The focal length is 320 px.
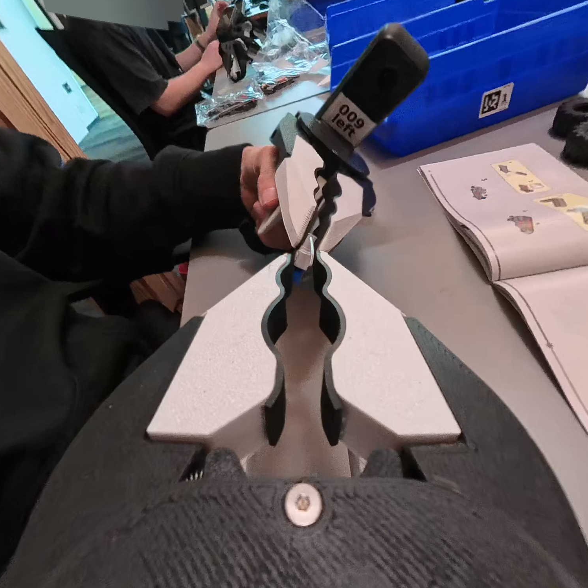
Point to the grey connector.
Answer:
(306,255)

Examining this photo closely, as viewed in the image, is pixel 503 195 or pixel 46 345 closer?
pixel 46 345

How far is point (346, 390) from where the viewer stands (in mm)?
73

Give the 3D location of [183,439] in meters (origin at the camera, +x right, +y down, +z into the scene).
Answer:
(-0.022, 0.029, 0.065)

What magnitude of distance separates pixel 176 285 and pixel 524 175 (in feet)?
3.273

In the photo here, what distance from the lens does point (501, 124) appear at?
0.397 meters

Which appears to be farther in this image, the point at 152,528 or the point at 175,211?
the point at 175,211

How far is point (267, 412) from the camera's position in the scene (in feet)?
0.236

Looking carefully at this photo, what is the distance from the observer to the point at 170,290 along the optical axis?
103.2cm

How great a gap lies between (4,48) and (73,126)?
14.259 ft

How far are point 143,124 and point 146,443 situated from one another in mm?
1230

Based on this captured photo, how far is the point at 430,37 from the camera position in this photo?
0.480m

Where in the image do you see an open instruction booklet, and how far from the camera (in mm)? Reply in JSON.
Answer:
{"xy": [579, 234], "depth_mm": 225}

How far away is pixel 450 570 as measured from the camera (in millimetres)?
44

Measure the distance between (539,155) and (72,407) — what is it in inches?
19.23

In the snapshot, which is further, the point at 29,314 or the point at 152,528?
the point at 29,314

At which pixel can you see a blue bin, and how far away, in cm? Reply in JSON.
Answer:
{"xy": [497, 50], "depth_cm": 32.9}

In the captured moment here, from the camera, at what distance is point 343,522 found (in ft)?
0.159

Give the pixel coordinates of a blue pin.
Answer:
(296,276)

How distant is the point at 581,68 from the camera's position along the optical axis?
0.370 m

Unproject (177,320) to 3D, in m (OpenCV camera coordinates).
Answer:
(-0.145, 0.032, 0.403)
